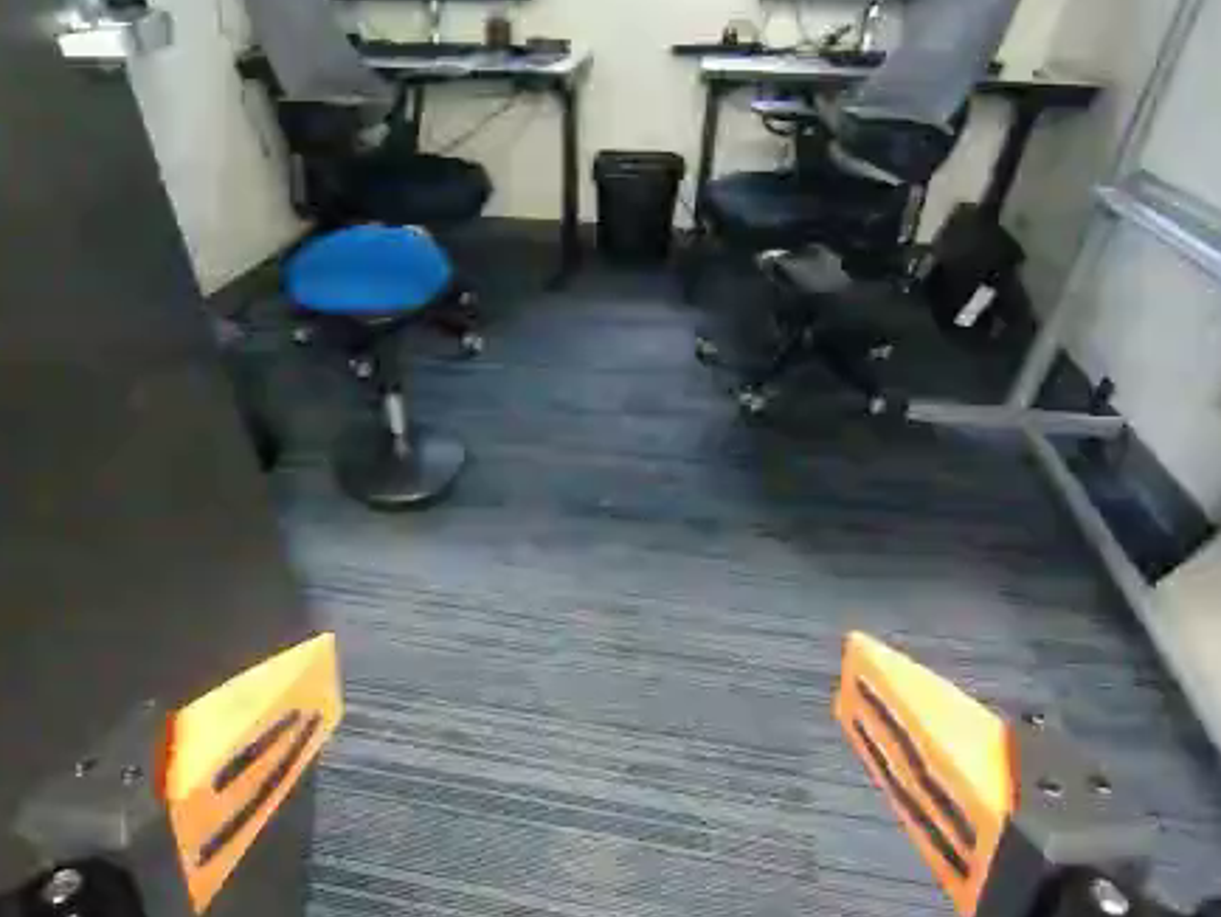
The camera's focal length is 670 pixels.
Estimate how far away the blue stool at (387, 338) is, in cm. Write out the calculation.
True size ≈ 60.7 cm
Endpoints: (357, 227), (433, 501)
Size in the image = √((433 - 357)² + (501 - 227)²) = 284 px
Distance from the camera = focal length × true size / size in the image = 670 × 60.7 / 284 = 143.2 cm
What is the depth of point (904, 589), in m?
1.413
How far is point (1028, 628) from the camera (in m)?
1.324
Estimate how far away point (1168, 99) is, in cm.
129.7
